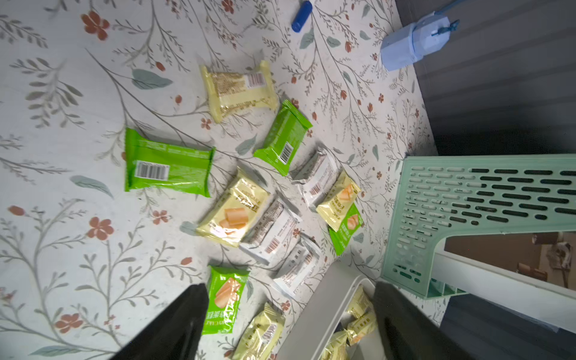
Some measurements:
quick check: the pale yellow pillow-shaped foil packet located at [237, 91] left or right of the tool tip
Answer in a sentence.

That's left.

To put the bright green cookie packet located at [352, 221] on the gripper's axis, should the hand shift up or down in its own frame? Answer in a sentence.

For pointing at the bright green cookie packet located at [352, 221], the required vertical shift in the tool frame is down.

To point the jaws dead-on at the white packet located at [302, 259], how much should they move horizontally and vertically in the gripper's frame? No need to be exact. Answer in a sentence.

In the gripper frame, pointing the fingers straight at the white packet located at [302, 259] calls for a shift of 2 cm to the right and 14 cm down.

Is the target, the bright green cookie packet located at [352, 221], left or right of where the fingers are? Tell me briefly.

Right, I think.

